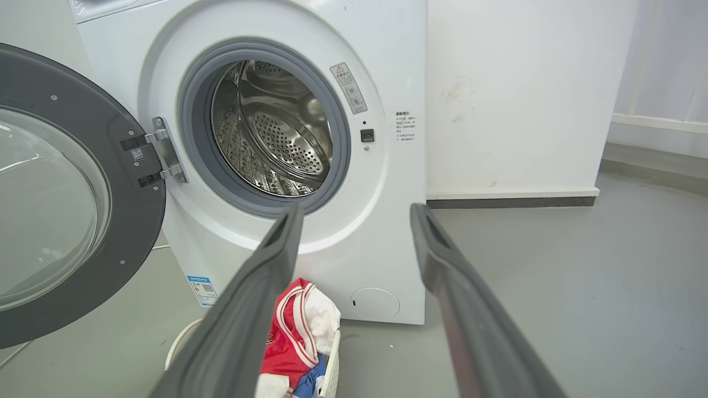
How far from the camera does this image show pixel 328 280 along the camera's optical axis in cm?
61.6

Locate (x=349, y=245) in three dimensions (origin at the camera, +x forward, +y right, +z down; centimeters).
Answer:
(55.8, -0.5, 9.9)

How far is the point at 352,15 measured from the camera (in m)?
0.374

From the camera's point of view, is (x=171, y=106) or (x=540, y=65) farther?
(x=540, y=65)

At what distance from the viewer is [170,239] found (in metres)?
0.652

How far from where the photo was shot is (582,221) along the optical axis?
0.946 metres

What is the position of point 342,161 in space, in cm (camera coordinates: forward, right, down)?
(49.6, -1.6, -6.3)

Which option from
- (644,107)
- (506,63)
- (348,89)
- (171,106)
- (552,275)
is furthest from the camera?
(644,107)

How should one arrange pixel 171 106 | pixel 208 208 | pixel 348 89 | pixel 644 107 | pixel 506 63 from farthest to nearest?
pixel 644 107
pixel 506 63
pixel 208 208
pixel 171 106
pixel 348 89

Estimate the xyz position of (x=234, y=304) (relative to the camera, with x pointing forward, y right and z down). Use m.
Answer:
(0.069, -0.030, 0.028)

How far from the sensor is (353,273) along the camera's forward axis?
1.948 feet

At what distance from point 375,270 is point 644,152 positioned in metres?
1.548

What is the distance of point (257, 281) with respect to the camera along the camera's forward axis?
0.252ft

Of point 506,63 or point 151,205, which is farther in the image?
point 506,63

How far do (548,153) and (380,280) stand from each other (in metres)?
0.821

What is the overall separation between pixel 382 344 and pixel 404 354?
54 mm

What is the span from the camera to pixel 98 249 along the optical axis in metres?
0.474

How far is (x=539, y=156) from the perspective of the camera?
0.976 metres

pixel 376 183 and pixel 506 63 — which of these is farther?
pixel 506 63

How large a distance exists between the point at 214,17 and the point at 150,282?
0.921 metres

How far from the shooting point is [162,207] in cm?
55.2

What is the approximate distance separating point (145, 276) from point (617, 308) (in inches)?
56.64
